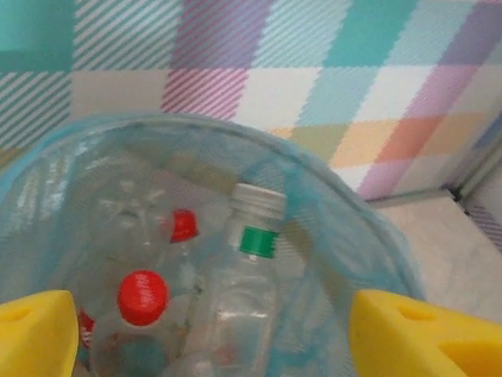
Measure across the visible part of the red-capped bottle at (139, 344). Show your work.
Actual span ≈ 5.6 cm
Opposite edges: (93, 344), (176, 344)
Span in pixels = 176 − 93 = 83 px
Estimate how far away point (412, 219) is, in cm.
73.7
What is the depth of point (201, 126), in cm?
34.2
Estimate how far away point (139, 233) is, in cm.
32.8
